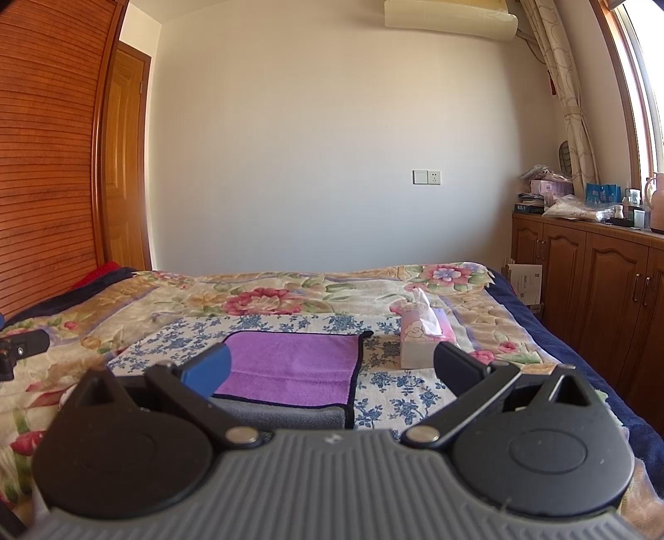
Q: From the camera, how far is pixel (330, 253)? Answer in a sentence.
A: The camera is separated from pixel (330, 253) by 73.9 inches.
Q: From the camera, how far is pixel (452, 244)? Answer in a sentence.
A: The camera is separated from pixel (452, 244) by 70.5 inches.
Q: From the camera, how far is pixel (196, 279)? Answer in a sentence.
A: The camera is separated from pixel (196, 279) by 44.9 inches.
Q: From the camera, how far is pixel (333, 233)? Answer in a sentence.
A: The camera is separated from pixel (333, 233) by 72.8 inches.
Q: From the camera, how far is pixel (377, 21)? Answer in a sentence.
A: The camera is separated from pixel (377, 21) by 58.6 inches.
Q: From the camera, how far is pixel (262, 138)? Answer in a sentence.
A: The camera is separated from pixel (262, 138) by 68.8 inches.
